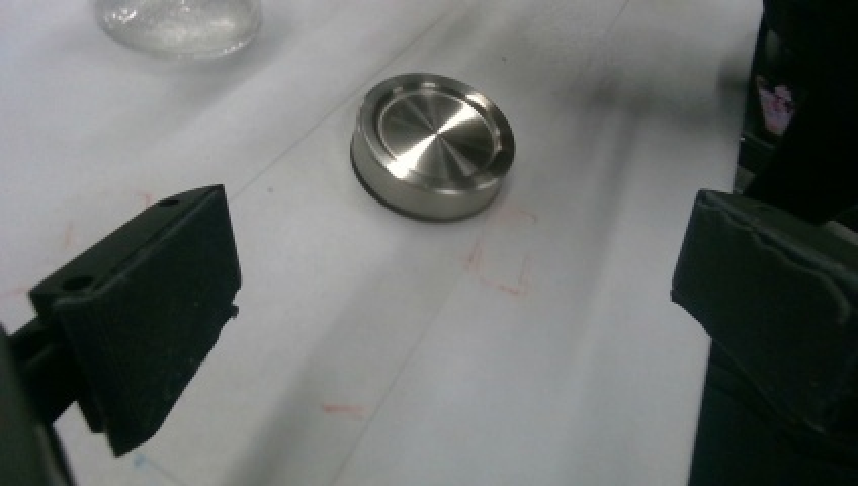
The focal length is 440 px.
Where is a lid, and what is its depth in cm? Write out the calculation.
Position in the image: (434, 144)
Edge pixels: (358, 111), (501, 183)
Apparent size = sqrt((501 - 358)^2 + (183 - 111)^2) = 160 px
Actual size: about 6.8 cm
Distance from the camera = focal length * actual size / apparent size = 440 * 6.8 / 160 = 18.7 cm
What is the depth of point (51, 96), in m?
0.178
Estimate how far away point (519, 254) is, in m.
0.193
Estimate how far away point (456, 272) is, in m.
0.180
